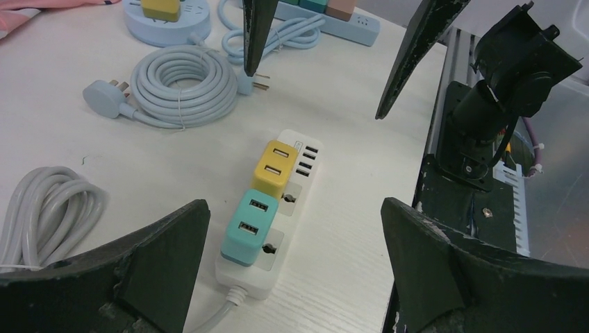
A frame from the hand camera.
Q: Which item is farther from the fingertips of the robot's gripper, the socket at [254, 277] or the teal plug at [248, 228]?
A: the socket
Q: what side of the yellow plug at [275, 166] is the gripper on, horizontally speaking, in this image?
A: right
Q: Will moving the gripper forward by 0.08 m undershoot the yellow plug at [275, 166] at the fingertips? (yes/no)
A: no
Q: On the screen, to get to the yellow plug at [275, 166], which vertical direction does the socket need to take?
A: up
